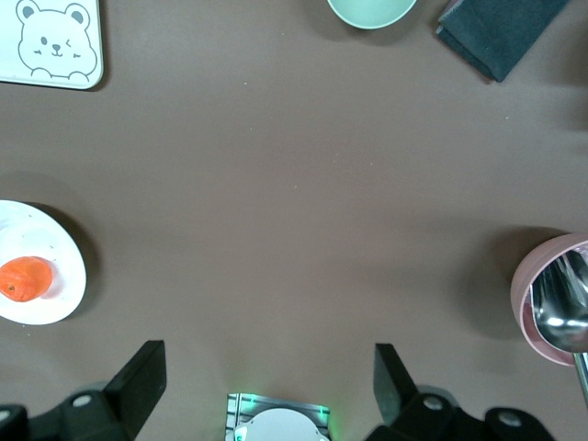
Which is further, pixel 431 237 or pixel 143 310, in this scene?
pixel 143 310

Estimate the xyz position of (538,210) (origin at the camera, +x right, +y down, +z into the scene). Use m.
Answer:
(0.360, -0.016, 0.523)

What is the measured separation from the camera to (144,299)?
621 mm

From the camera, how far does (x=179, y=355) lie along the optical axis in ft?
2.134

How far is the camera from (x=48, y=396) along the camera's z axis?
2.315ft

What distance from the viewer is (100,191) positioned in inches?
22.33

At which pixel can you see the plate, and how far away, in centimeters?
[57,296], 61.5 centimeters

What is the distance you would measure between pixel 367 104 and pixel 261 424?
58.4cm

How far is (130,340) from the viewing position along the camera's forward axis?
0.649 m

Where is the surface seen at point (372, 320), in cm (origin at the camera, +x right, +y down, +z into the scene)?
(12.8, 16.6, 59.9)

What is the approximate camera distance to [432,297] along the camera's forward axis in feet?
1.895

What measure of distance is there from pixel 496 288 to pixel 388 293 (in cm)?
17.1

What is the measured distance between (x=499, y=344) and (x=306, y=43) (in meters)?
0.568

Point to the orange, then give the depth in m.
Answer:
[24,278], 0.563 m

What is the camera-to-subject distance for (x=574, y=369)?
0.596m

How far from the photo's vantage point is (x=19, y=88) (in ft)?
1.734

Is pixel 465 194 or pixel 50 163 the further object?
pixel 50 163

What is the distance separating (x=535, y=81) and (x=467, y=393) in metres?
0.519
